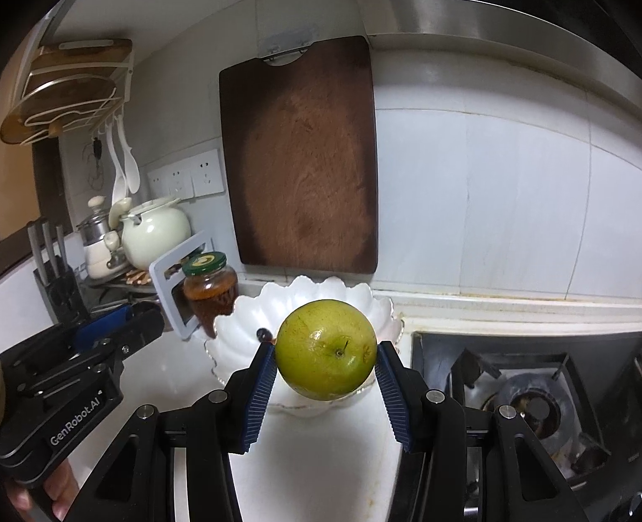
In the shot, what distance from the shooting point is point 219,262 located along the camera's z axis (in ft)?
1.342

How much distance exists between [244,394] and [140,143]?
0.708 meters

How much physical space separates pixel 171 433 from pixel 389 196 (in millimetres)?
404

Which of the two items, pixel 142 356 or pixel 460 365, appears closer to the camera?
pixel 460 365

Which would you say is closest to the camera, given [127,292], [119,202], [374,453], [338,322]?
[338,322]

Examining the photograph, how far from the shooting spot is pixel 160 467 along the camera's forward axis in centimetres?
4.3

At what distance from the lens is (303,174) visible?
39.3cm

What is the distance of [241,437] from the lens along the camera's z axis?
6.1cm

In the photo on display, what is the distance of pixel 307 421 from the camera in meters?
0.277

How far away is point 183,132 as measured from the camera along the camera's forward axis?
17.83 inches

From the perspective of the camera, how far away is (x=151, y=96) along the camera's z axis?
17.00 inches

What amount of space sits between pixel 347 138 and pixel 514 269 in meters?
0.361

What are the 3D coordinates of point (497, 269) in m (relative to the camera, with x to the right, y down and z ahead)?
(0.311, 0.010, 0.379)

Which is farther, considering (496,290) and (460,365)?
(496,290)

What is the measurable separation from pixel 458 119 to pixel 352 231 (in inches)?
9.85

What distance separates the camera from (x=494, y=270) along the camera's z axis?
1.251ft

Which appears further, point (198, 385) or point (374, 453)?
point (198, 385)

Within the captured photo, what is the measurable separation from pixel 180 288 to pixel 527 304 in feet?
2.138

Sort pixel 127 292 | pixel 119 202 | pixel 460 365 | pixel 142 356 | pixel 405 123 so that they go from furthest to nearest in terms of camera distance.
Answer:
1. pixel 127 292
2. pixel 142 356
3. pixel 119 202
4. pixel 405 123
5. pixel 460 365

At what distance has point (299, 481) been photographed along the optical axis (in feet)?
0.660

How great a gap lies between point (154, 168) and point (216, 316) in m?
0.426

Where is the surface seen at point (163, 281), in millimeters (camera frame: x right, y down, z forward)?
(-272, 32, 384)

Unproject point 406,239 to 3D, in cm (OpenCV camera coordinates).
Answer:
(14.3, -3.6, 41.6)
